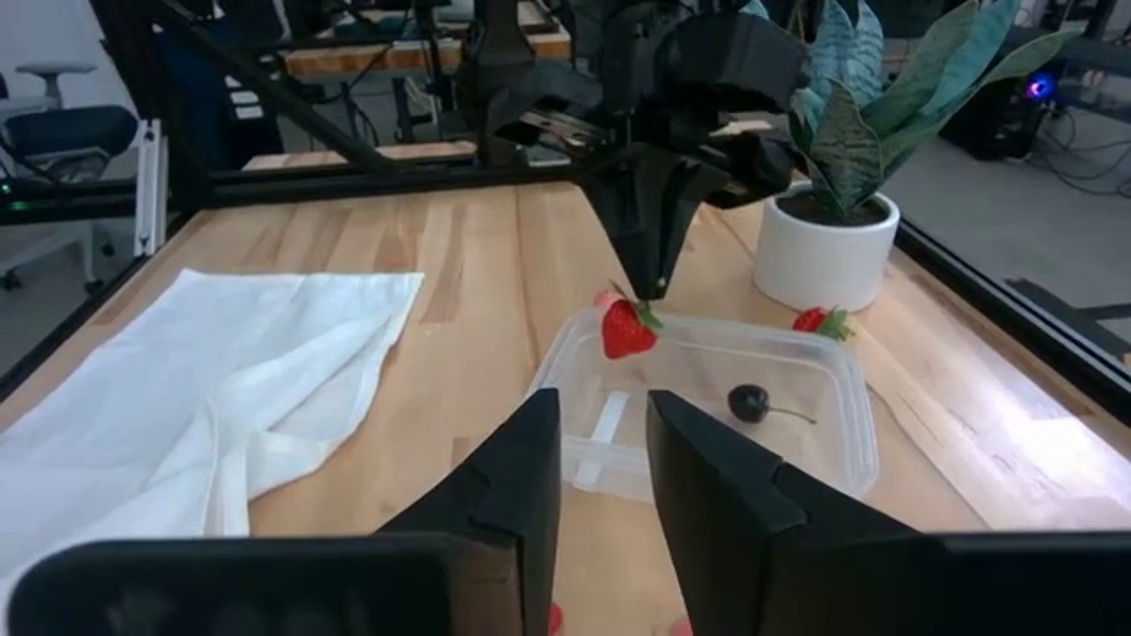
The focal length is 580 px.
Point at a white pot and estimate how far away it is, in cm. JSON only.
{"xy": [822, 251], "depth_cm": 42.8}
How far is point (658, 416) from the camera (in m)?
0.099
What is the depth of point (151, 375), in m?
0.414
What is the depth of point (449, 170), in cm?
69.6
